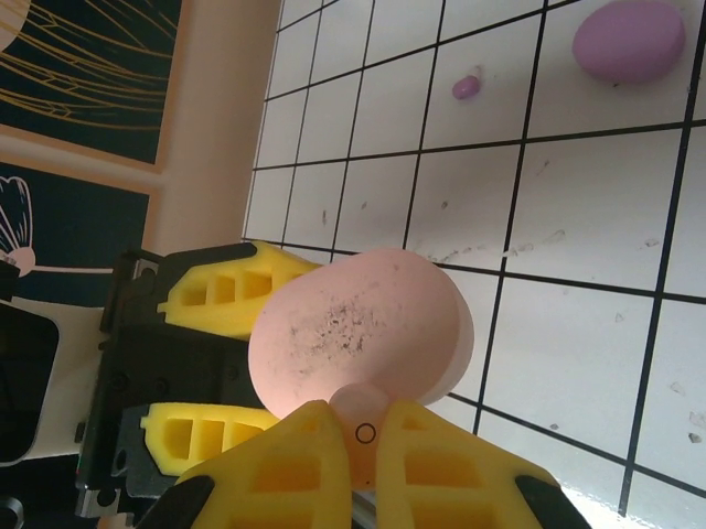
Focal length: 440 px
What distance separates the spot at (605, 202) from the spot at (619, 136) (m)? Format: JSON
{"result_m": 0.043}
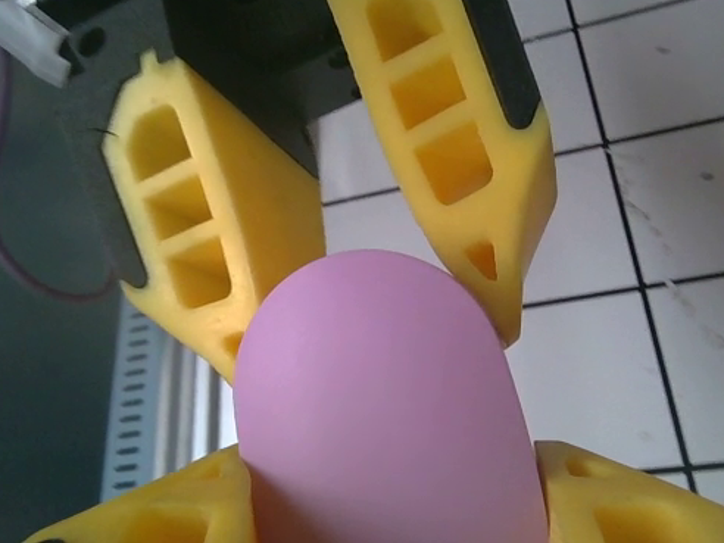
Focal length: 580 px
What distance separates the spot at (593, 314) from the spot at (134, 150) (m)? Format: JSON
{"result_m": 0.292}
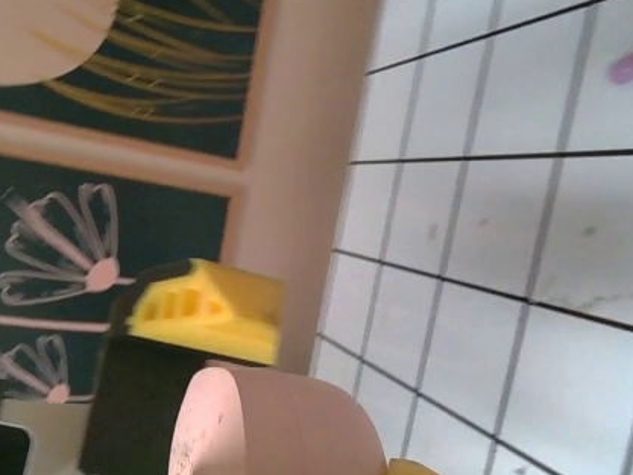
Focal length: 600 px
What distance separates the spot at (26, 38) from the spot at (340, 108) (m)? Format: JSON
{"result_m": 0.360}
